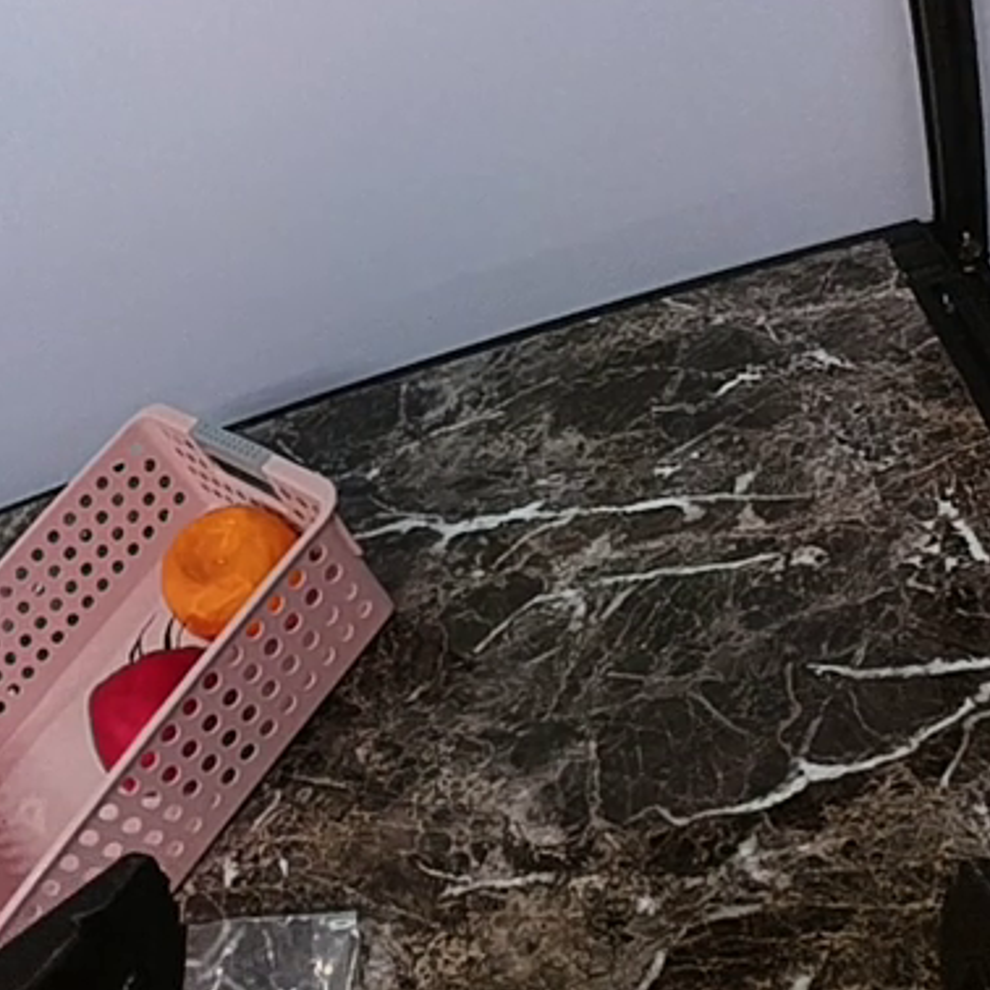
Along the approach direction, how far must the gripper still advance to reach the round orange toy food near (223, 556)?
Estimated 12.0 in.
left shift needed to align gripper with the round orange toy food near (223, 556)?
Yes.
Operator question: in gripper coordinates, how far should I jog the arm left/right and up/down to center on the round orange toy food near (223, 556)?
Move 6.7 in left and 5.4 in down.
